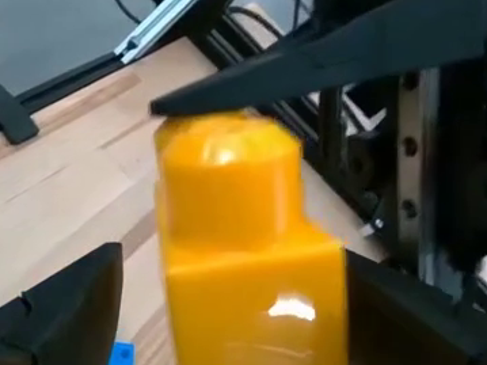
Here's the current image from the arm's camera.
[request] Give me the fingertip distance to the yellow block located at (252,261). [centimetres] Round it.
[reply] approx. 3 cm
